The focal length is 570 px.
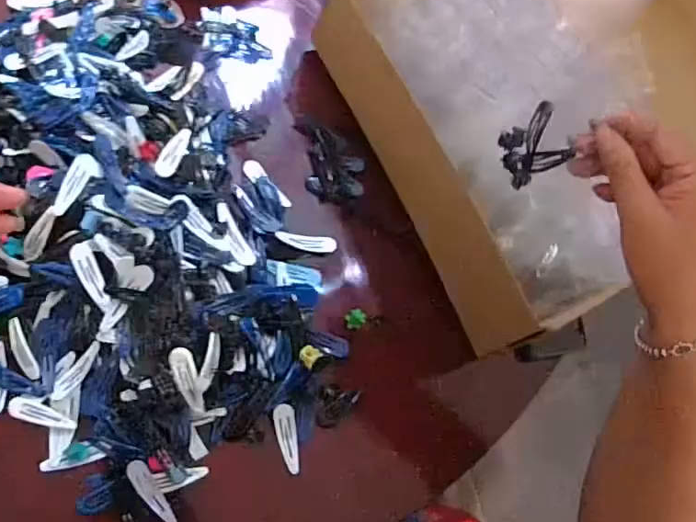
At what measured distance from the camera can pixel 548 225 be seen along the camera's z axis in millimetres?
422

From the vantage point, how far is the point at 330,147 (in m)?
0.47

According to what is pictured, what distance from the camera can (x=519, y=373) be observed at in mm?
486

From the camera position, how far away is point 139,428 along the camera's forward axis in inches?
12.60

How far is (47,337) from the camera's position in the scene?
1.038 feet

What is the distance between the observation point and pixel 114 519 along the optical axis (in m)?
0.31

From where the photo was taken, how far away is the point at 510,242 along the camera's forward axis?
0.43 meters

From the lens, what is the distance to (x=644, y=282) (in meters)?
0.28

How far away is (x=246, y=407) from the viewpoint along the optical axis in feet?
1.17
